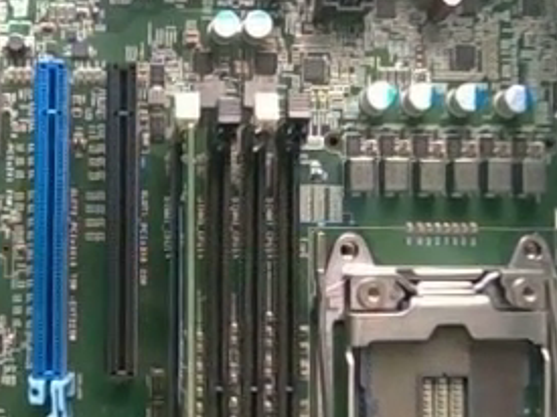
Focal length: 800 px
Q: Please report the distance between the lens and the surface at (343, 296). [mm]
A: 244
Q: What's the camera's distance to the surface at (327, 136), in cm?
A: 24.7
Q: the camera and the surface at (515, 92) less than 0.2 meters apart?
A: Nope
